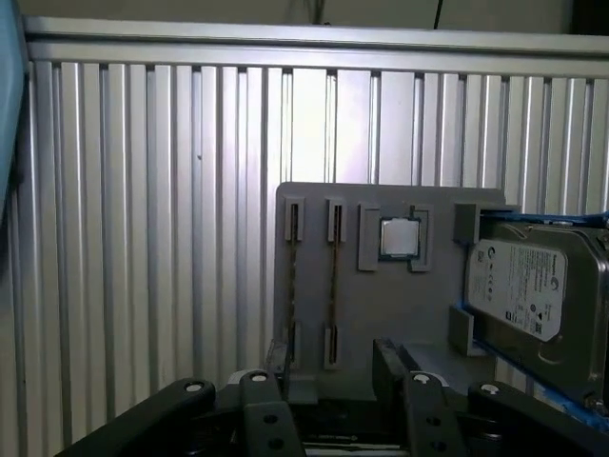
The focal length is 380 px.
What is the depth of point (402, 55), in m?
0.332
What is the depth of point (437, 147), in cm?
33.9
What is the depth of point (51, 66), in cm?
32.0
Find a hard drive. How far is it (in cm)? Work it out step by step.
Pixel: (536, 276)
Endpoints: (536, 221), (536, 380)
Apparent size = 380 - 221 = 159 px
Real size ≈ 10.3 cm
Distance = focal length × real size / apparent size = 380 × 10.3 / 159 = 24.6 cm
